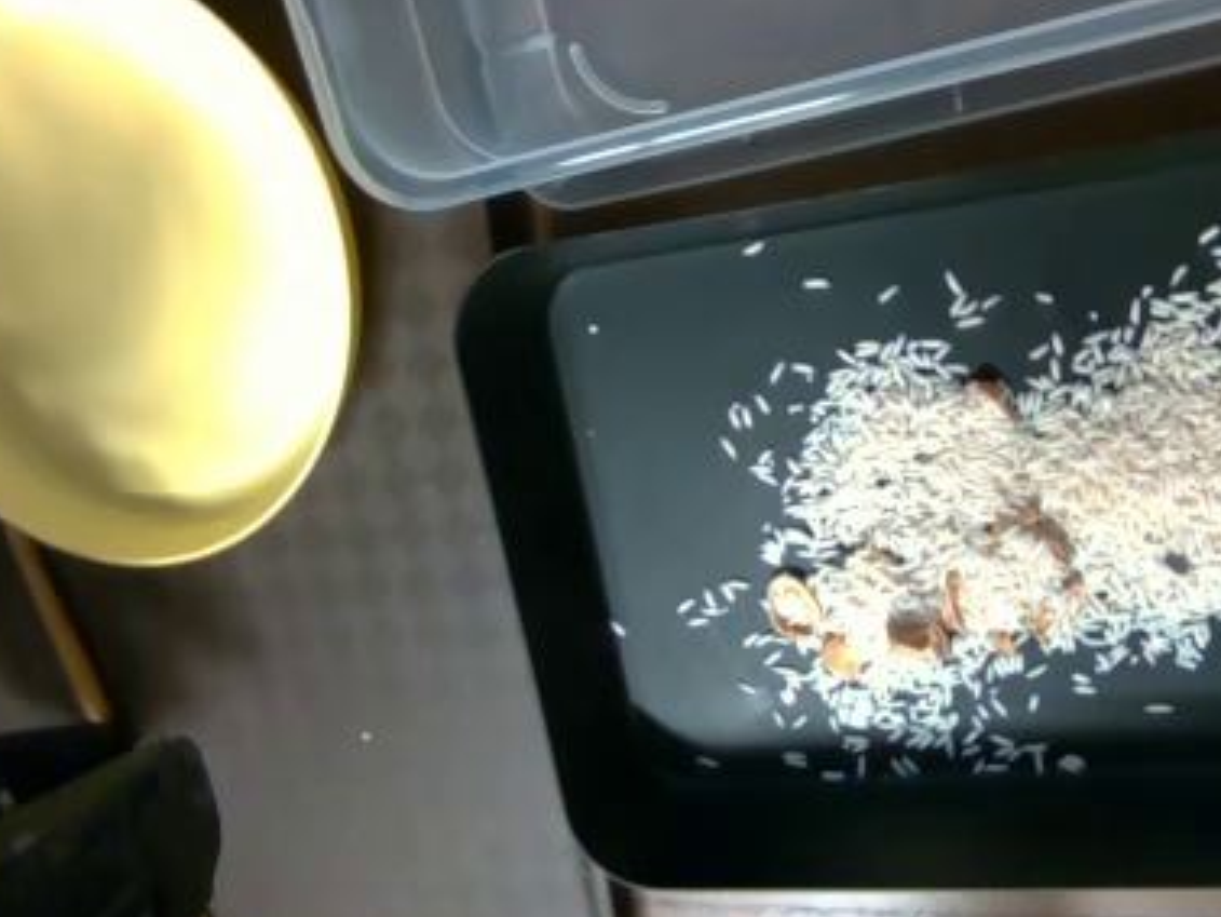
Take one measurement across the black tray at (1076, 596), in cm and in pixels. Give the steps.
Physical span ≈ 19.5 cm
Endpoints: (1072, 159), (1080, 881)
Span in the image = √((1080 - 1072)² + (881 - 159)²) = 722 px
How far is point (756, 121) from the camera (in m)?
0.266
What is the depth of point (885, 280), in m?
0.282
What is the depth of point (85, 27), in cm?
30.8
